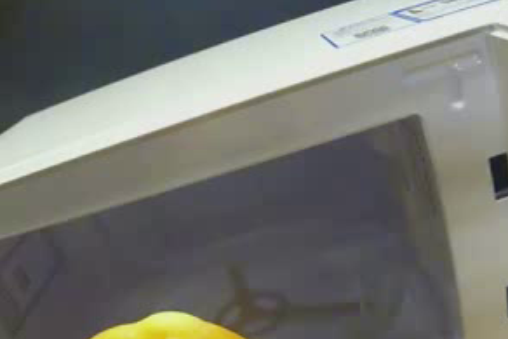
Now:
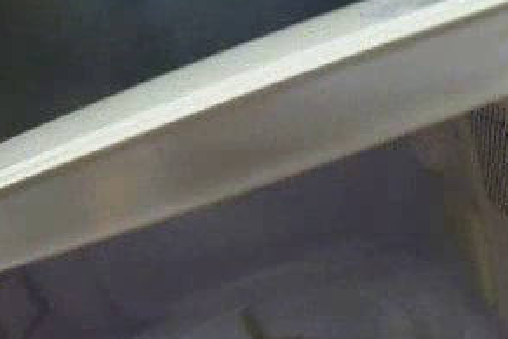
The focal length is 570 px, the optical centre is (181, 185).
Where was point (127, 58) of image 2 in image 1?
[138, 44]
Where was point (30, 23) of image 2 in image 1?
[51, 10]
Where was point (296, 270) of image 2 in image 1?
[272, 235]
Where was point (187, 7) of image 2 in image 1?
out of view
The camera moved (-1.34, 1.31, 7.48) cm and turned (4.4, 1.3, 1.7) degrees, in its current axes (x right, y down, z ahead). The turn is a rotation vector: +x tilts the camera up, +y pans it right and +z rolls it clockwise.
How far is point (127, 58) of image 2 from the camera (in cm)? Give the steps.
In image 1: (138, 44)
Lens distortion: too large to triangulate
Depth by eye: about 53.3 cm
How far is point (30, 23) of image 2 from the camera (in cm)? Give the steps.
In image 1: (51, 10)
Lens distortion: too large to triangulate
Depth by eye: about 53.0 cm
